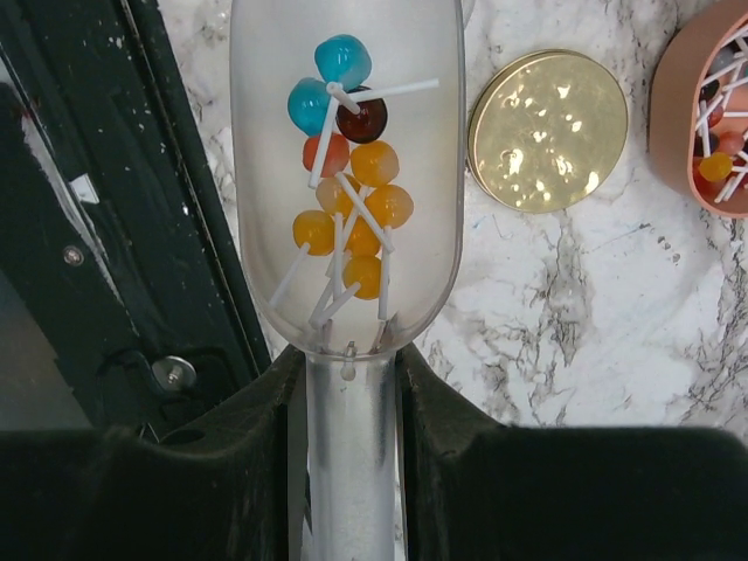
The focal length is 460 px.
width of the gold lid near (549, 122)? about 0.084 metres
